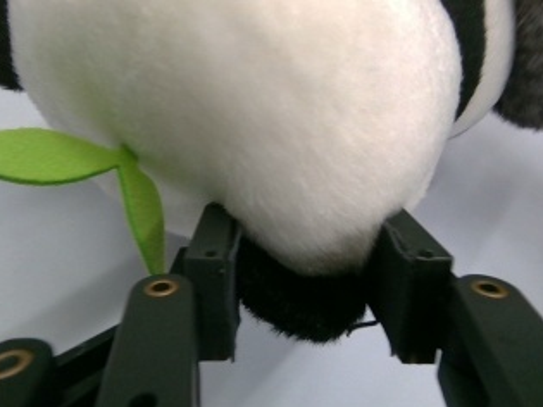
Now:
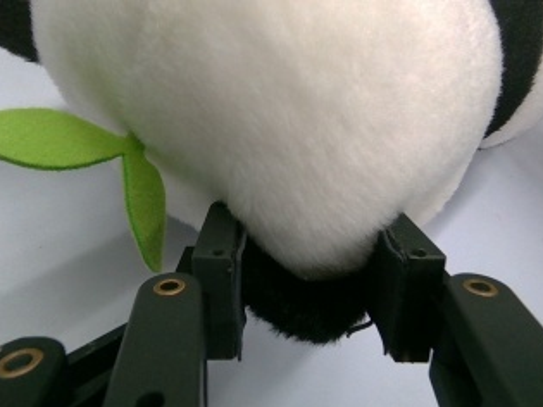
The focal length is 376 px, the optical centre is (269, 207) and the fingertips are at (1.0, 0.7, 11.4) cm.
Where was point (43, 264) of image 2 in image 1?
[39, 298]
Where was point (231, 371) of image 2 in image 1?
[225, 373]
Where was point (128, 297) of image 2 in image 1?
[119, 306]
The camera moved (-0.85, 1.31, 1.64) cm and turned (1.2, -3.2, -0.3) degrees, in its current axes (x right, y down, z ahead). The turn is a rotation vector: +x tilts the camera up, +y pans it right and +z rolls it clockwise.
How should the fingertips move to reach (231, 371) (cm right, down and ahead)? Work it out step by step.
Same point in image 1: (225, 373)
Lens distortion: too large to triangulate
Depth ≈ 13.1 cm
Right of the camera = (x - centre x) * depth / focal length = (231 - 269) * 13.1 / 376 = -1.3 cm
Down from the camera = (y - centre y) * depth / focal length = (371 - 207) * 13.1 / 376 = 5.7 cm
Offset = (right, down, depth) - fingertips = (-1.3, 5.7, 13.1) - (1.0, 0.7, 11.4) = (-2.3, 5.0, 1.7) cm
Between the fingers? no
